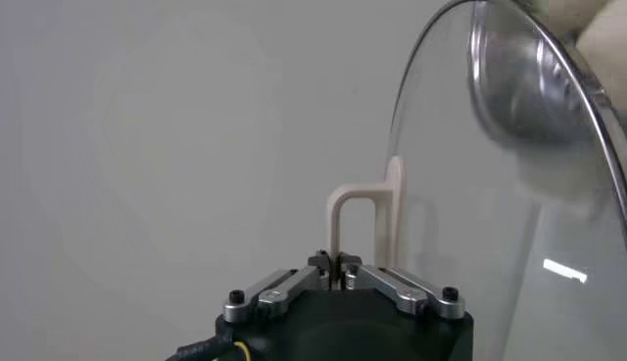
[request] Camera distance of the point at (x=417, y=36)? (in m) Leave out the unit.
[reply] 0.482
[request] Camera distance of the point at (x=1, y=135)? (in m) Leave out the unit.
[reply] 0.530
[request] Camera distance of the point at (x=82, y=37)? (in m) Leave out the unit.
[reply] 0.495
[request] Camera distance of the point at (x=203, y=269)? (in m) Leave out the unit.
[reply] 0.559
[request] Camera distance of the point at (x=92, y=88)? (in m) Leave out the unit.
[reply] 0.509
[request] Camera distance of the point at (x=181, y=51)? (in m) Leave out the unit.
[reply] 0.494
